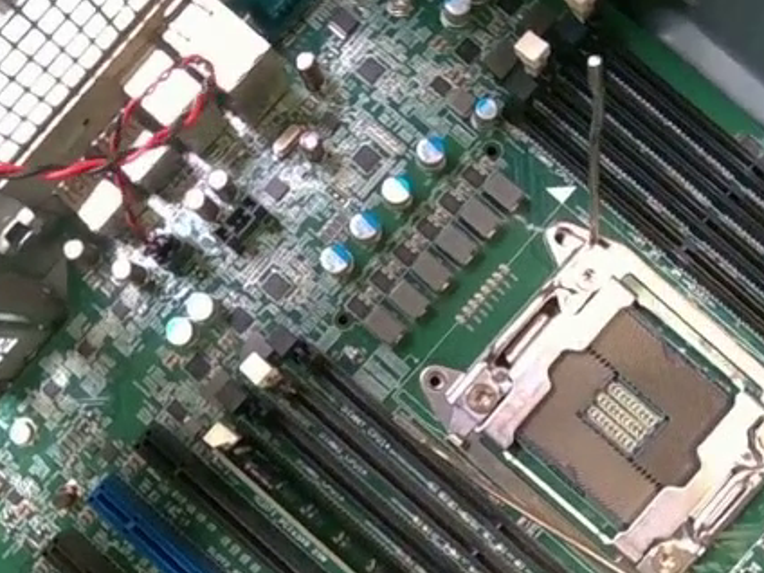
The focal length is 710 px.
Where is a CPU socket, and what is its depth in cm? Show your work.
Pixel: (617, 384)
Edge pixels: (514, 320), (738, 512)
Apparent size = √((738 - 514)² + (512 - 320)²) = 295 px
Real size ≈ 8.4 cm
Distance from the camera = focal length × real size / apparent size = 710 × 8.4 / 295 = 20.2 cm
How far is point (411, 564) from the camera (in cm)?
20.7
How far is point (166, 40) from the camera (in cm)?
18.5
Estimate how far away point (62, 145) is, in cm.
18.5
